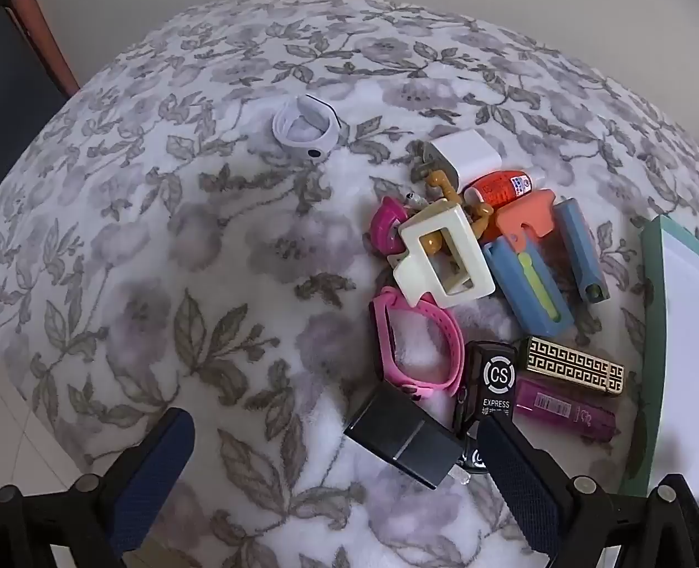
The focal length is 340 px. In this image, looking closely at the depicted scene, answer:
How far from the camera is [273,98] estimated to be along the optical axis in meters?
0.282

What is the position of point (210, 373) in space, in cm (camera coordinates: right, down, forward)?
(-8.2, 5.2, 18.4)

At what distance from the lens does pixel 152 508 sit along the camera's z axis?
0.064 m

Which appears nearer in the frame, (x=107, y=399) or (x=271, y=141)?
(x=107, y=399)

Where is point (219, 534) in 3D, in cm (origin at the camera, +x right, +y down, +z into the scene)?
(-7.2, 14.0, 14.3)

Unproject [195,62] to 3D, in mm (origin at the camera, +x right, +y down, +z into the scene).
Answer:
(-196, -297, 346)

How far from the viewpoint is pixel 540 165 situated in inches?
9.52

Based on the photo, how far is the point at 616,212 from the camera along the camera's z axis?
0.223 metres

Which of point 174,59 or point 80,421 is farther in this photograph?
point 174,59

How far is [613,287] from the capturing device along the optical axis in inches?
7.73

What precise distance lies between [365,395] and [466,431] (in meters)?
0.057

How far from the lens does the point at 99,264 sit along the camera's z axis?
0.222 m

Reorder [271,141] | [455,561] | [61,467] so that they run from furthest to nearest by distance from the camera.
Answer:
1. [271,141]
2. [61,467]
3. [455,561]

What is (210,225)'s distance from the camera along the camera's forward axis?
228mm

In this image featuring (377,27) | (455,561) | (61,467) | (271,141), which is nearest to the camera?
(455,561)

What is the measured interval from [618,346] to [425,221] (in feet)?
0.548

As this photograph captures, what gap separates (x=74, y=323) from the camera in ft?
0.660

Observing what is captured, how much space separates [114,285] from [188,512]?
170 millimetres

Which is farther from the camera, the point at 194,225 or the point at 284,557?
the point at 194,225

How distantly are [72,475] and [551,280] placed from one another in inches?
13.82

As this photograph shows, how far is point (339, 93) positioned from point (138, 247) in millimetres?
214

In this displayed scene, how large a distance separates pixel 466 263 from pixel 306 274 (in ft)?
0.316

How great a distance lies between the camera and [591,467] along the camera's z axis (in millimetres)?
149
